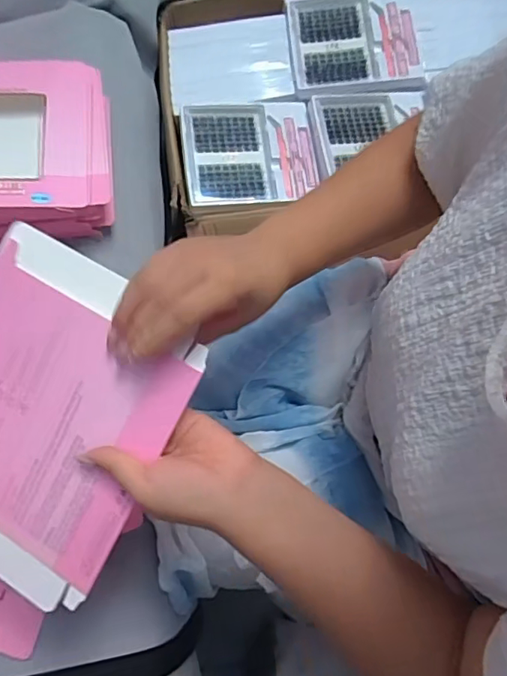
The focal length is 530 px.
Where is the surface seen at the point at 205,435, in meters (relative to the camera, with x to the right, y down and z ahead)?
(-0.033, 0.068, 0.368)

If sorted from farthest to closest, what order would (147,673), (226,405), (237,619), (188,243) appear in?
(237,619), (226,405), (147,673), (188,243)

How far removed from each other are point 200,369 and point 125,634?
27.1 cm

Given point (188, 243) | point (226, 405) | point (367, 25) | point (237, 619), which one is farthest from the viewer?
point (237, 619)

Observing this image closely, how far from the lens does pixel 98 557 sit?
1.224 ft

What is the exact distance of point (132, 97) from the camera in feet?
2.486

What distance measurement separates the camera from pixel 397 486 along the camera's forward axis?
32.6 cm

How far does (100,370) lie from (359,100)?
0.563 meters

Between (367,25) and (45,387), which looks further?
(367,25)

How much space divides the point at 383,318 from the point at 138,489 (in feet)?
0.639

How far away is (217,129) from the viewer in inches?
28.82

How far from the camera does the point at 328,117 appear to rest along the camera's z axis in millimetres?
724

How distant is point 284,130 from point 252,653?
32.57 inches

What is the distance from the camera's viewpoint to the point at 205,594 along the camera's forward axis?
58.2 centimetres

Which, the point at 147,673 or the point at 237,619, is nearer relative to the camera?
the point at 147,673

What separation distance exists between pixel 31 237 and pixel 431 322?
0.281m

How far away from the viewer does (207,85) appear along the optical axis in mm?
745

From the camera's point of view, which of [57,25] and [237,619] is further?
[237,619]

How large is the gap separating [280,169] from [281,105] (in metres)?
0.097

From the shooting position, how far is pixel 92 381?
0.374 meters

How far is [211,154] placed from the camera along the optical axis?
71.9 cm

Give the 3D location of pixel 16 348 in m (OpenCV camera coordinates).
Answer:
(-0.171, 0.007, 0.388)

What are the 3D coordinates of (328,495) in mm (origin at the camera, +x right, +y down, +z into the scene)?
(70, 148, 499)
